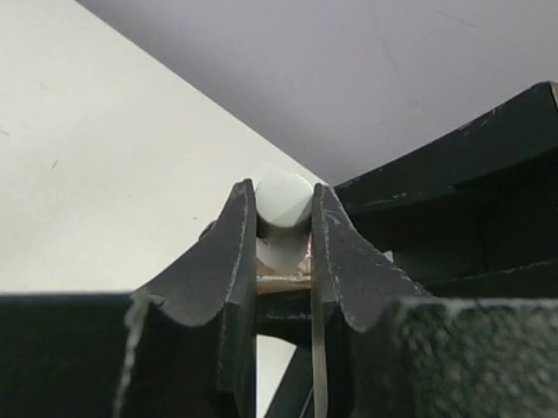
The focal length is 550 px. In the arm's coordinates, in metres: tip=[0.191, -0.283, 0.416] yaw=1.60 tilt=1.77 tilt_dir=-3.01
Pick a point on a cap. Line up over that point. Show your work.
Cap: pixel (284, 199)
Spot straight below the gripper: below the picture
Gap right in the picture: about -0.004 m
Gap up in the picture: about -0.010 m (measured parallel to the ground, though from here the point appears above the landing spot)
Picture right, in the arm's axes = (cos(yaw), sin(yaw)) = (cos(1.60), sin(1.60)) = (-0.029, 1.000)
Picture up, in the arm's axes = (-sin(yaw), cos(yaw)) = (-1.000, -0.029)
Move = gap right * picture right + gap up * picture up = -0.004 * (-0.029, 1.000) + (-0.010) * (-1.000, -0.029) = (0.010, -0.004) m
Target = tip + move = (0.191, -0.283) + (0.010, -0.004) = (0.201, -0.287) m
Length of the move = sqrt(0.010^2 + (-0.004)^2) = 0.011 m
Lined up before moving (within 0.02 m)? 0.011 < 0.02, so yes
